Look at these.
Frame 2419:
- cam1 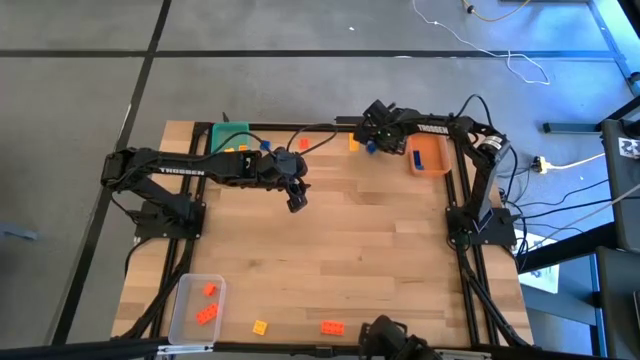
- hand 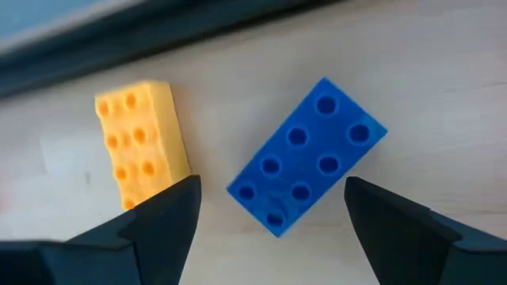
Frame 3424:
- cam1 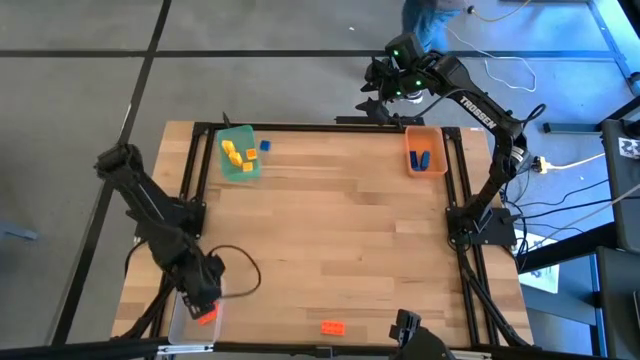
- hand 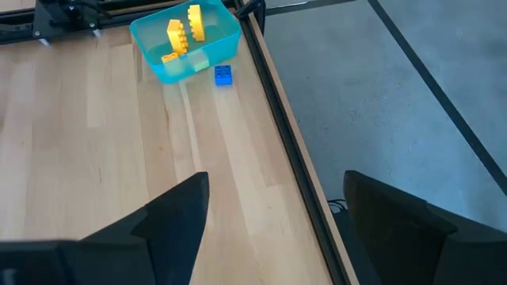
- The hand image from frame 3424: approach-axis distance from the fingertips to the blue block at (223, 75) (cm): 41.7
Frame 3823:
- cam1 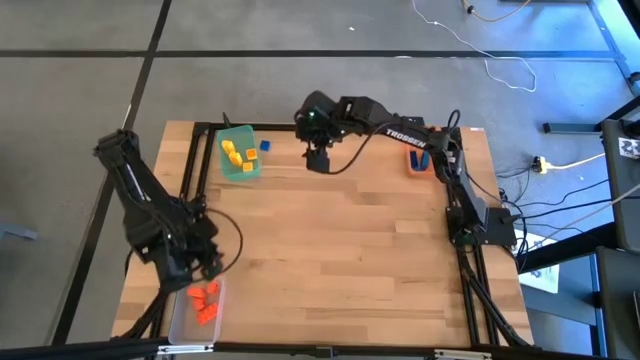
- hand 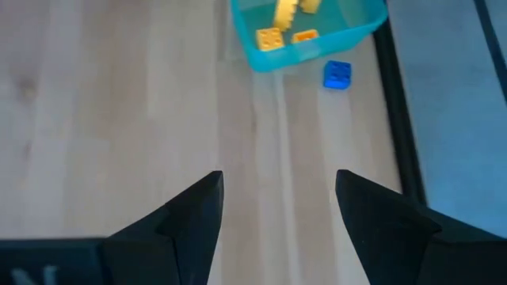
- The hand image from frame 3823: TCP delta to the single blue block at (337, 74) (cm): right by 10.6, up by 1.9 and forward by 26.5
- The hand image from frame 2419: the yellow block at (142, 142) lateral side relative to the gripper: left
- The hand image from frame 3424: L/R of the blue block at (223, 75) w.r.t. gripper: left
